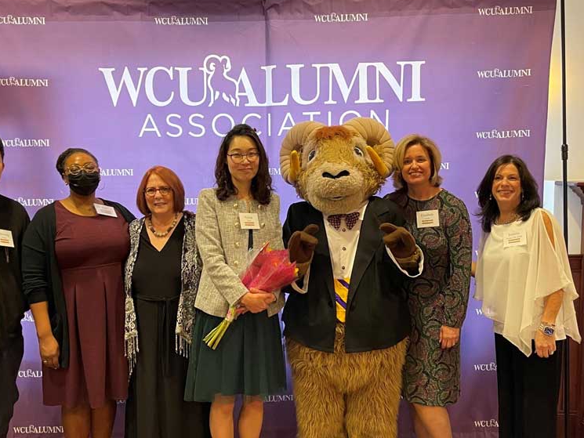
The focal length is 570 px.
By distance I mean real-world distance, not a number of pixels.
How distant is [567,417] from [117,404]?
7.28 ft

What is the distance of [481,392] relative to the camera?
2.97 m

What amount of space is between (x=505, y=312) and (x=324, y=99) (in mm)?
1301

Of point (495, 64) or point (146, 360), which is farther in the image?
point (495, 64)

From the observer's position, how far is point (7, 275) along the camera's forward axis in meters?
2.23

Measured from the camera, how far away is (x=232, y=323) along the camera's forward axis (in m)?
2.27

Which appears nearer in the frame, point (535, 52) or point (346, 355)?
point (346, 355)

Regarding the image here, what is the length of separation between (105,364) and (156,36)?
158 centimetres

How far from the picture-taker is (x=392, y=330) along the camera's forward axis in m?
2.33

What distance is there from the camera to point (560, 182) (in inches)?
127

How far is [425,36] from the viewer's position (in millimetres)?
2857

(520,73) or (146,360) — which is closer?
(146,360)

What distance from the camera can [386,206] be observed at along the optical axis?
236 centimetres

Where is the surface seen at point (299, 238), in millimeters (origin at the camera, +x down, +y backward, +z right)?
(75, -2176, 25)

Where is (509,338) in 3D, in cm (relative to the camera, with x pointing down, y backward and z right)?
(47, -231, 86)

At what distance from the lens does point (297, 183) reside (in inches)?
93.8

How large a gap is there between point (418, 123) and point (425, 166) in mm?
583

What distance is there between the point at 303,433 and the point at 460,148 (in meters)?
1.56

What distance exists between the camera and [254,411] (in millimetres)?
2379

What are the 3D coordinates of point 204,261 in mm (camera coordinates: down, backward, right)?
(169, -2251, -348)

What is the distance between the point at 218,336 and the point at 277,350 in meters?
0.27
